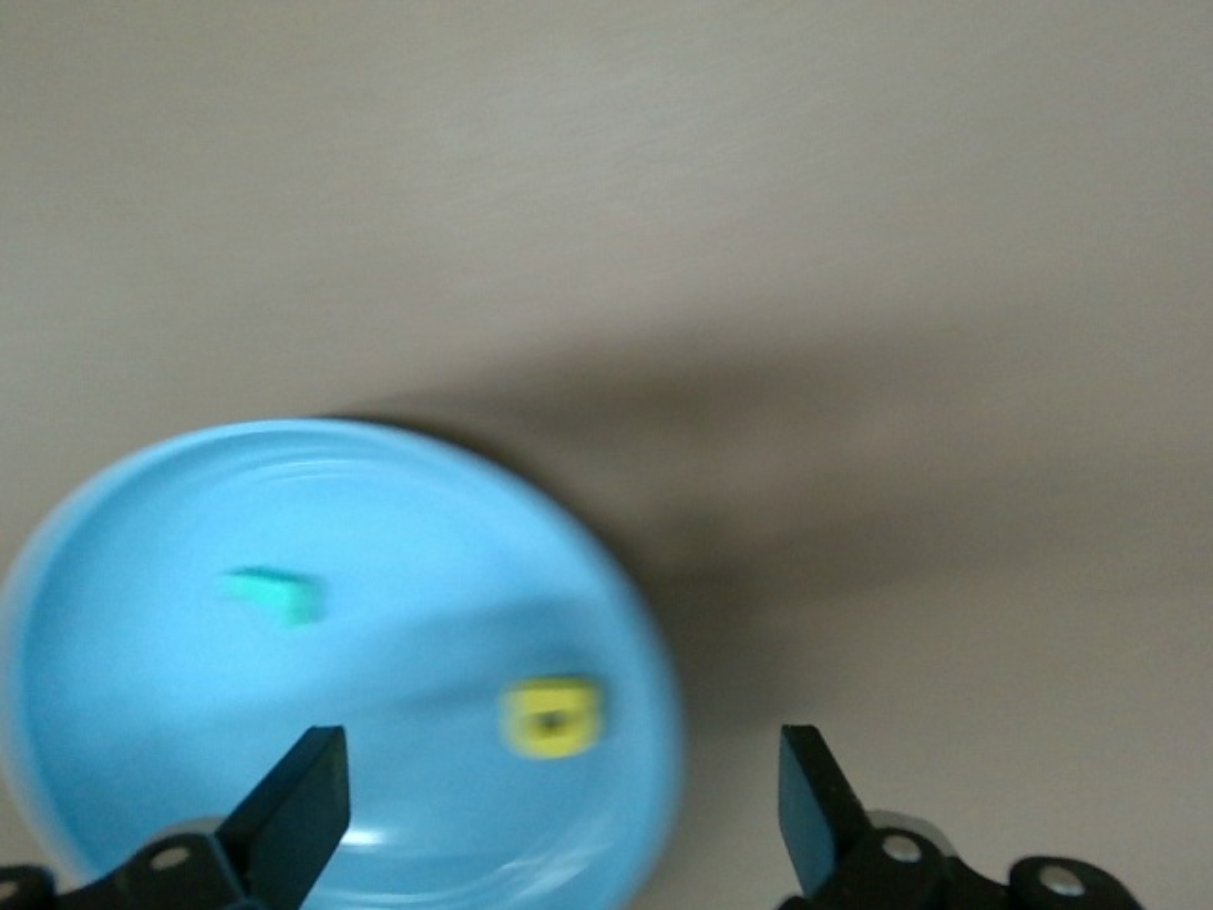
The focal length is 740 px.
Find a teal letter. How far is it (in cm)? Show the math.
Pixel: (277, 592)
Edges: (225, 587), (320, 606)
Apparent span = √((320 - 225)² + (606 - 587)²) = 97 px
True span ≈ 3.0 cm
Distance from the camera = focal length × true span / apparent span = 740 × 3.0 / 97 = 22.9 cm
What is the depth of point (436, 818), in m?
0.243
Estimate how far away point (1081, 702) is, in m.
0.231
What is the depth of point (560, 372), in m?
0.210
